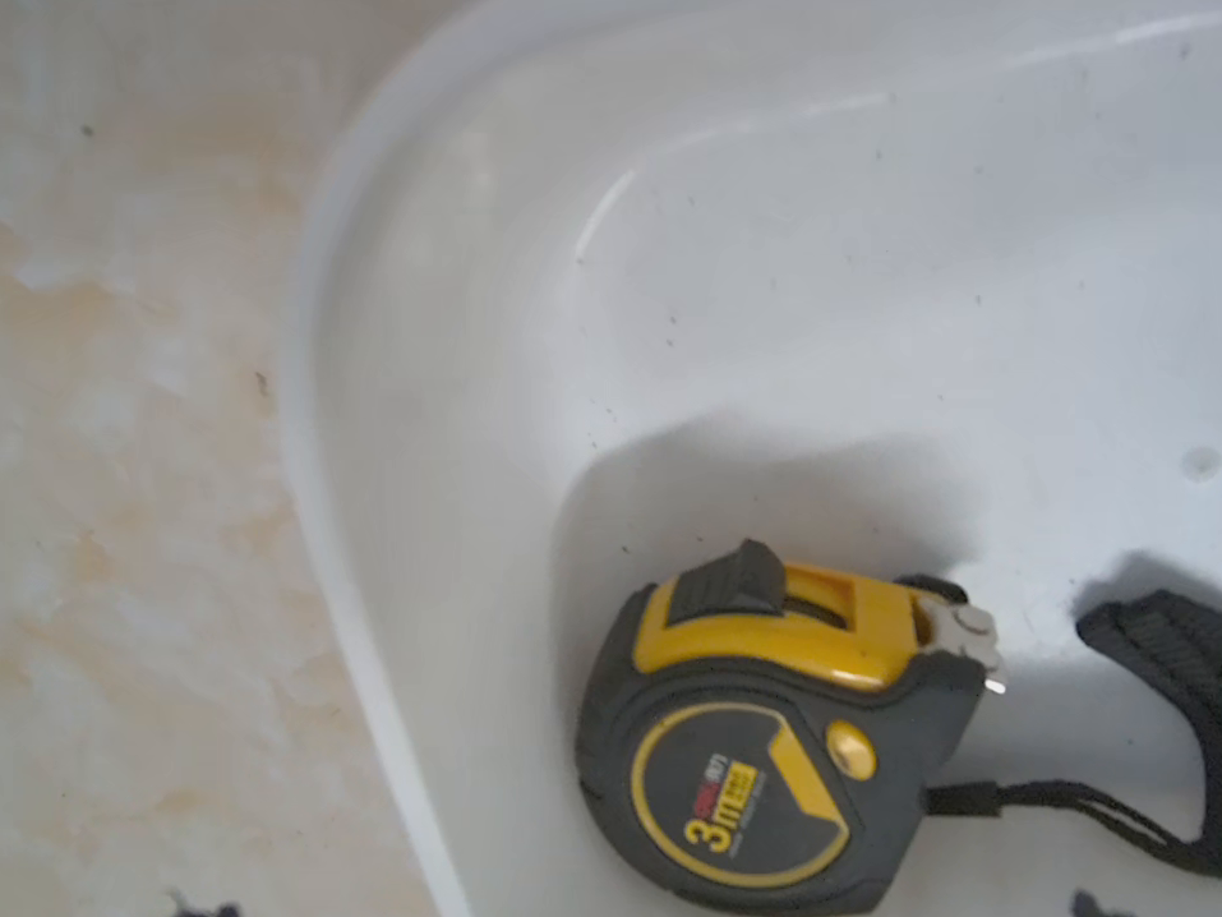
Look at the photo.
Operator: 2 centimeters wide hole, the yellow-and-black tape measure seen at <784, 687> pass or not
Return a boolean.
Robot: False
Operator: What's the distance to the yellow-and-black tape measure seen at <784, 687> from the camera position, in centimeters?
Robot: 13.5 centimeters
